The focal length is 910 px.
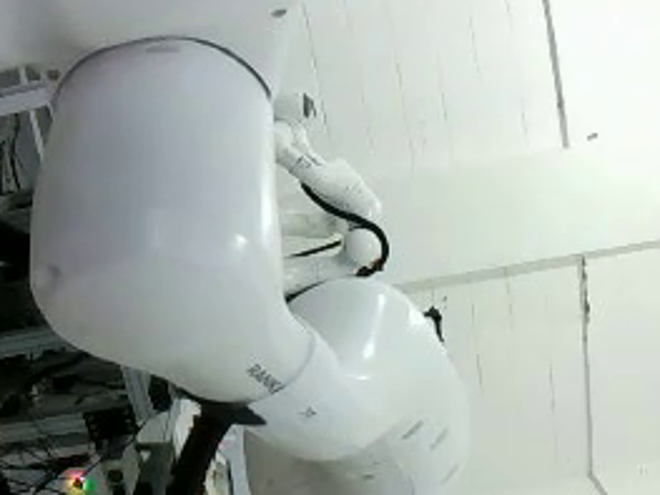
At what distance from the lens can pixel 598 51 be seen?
351.1cm

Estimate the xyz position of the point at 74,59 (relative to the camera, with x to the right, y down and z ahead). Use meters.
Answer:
(-0.095, -0.073, 0.331)

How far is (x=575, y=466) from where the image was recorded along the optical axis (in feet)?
12.44

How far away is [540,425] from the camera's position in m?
3.76

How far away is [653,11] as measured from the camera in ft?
11.44

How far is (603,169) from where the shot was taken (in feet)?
11.77

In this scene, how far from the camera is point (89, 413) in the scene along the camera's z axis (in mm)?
2188

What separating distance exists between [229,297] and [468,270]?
3.38m

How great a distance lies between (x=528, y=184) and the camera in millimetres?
3589

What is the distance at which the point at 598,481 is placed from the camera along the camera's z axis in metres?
3.73

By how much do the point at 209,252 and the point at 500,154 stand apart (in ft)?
11.05

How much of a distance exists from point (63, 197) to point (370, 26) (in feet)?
10.82

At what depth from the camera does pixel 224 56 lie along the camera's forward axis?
332mm

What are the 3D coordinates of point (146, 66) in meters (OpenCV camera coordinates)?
(-0.065, -0.066, 0.321)

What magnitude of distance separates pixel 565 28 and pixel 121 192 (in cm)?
345.1

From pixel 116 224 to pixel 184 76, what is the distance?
60 millimetres

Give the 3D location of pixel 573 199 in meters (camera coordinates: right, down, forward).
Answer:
(0.986, -0.204, 3.606)
